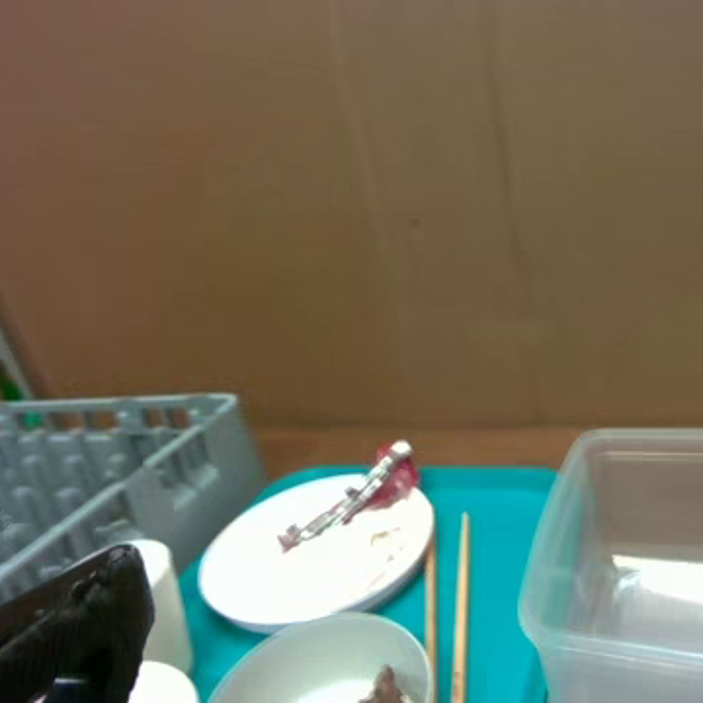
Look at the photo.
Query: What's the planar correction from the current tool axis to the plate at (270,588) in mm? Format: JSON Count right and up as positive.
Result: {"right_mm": -138, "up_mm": -293}
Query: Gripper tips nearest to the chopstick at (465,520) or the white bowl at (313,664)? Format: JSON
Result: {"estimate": "white bowl"}
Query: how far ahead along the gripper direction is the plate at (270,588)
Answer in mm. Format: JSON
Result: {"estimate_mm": 287}
